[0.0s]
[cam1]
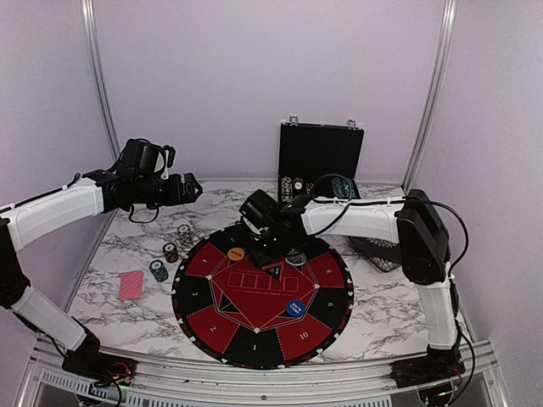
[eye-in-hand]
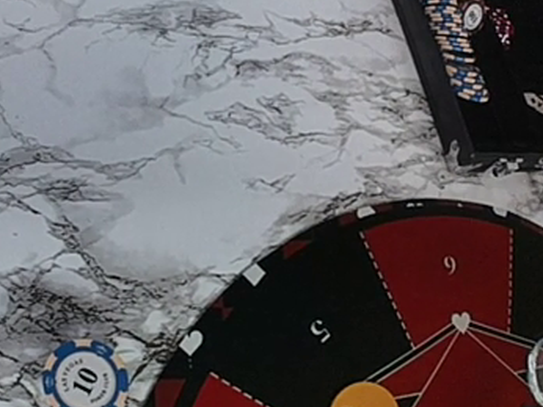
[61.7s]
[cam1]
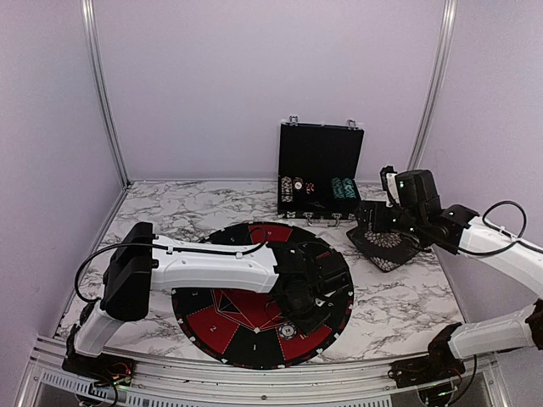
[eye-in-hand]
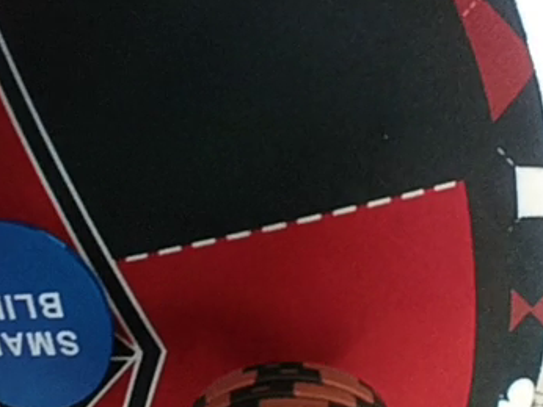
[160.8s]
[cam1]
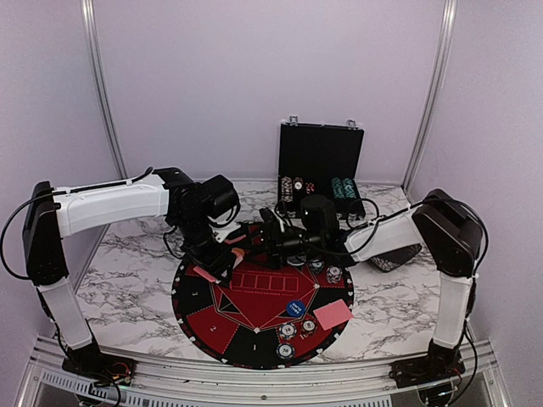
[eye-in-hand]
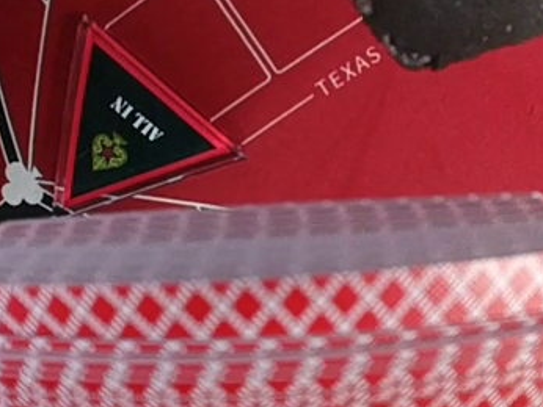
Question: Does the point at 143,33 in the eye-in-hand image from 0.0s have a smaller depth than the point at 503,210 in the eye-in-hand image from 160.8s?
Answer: no

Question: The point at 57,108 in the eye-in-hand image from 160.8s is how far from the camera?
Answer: 16.4cm

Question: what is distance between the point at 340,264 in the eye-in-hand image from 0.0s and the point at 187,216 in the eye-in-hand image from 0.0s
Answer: 10.4cm

